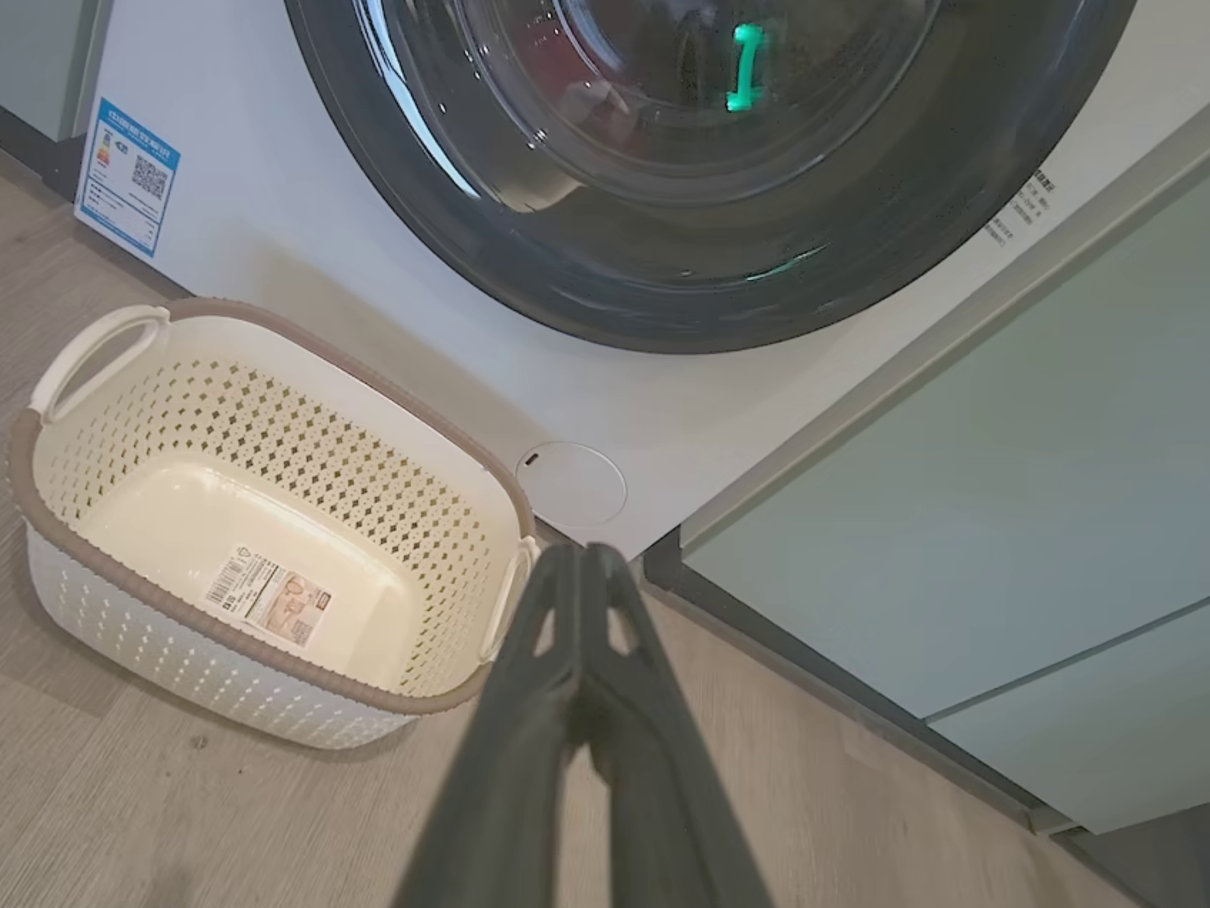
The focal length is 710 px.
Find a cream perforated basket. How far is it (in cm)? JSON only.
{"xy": [284, 553], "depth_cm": 56.0}
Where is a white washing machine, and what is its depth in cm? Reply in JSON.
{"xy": [621, 203], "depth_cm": 49.0}
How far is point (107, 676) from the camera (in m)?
0.441
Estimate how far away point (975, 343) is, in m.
0.535
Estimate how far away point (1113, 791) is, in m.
0.930
